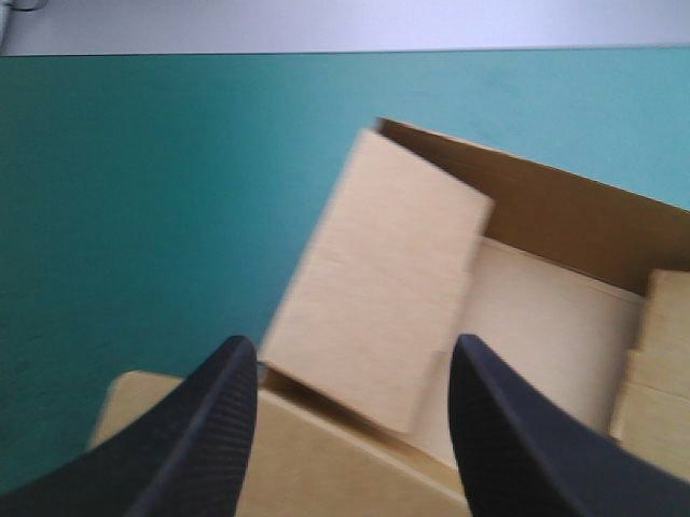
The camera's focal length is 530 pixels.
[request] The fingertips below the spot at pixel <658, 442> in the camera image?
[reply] No.
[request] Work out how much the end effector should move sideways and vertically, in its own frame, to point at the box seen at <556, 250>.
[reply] Move 162 mm right and 85 mm down.
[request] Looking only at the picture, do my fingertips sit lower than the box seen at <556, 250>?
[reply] Yes.
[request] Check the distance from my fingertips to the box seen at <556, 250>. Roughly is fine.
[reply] Distance is 334 mm.
